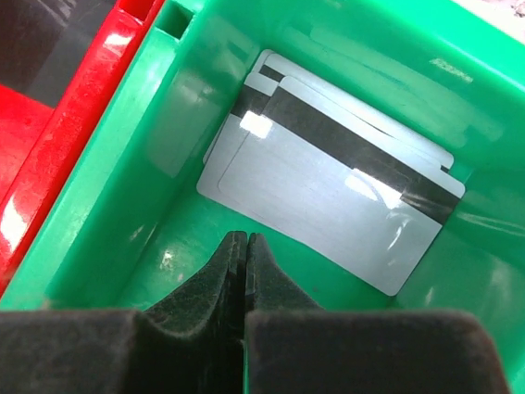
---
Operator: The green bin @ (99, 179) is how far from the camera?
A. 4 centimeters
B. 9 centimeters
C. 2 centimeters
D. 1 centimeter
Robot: B.
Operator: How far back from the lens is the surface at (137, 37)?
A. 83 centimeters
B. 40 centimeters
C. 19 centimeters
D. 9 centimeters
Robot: D.
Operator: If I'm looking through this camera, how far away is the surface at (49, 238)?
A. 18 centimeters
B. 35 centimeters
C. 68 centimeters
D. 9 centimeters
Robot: D.
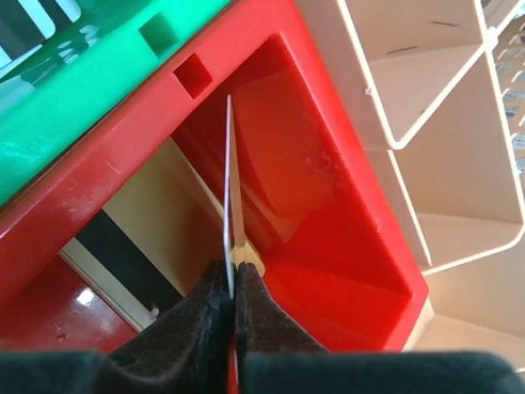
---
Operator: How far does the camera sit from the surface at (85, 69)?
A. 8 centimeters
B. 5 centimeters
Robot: A.
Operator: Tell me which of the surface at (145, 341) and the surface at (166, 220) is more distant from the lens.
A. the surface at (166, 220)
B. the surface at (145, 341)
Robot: A.
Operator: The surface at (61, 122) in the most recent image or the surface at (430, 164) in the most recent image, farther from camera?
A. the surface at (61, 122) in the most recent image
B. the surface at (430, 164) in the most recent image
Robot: B.
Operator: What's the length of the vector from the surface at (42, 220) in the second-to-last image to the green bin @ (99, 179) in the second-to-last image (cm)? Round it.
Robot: 2 centimeters
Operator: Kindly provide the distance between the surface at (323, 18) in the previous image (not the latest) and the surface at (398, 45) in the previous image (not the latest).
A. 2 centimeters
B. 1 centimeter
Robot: A.
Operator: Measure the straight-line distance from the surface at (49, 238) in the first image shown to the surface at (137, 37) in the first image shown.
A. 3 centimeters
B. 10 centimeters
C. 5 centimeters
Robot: C.
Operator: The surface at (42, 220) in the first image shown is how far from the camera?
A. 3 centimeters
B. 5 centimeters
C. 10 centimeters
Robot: C.
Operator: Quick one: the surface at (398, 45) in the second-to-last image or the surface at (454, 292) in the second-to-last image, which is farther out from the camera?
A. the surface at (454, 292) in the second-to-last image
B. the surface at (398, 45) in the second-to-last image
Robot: A.
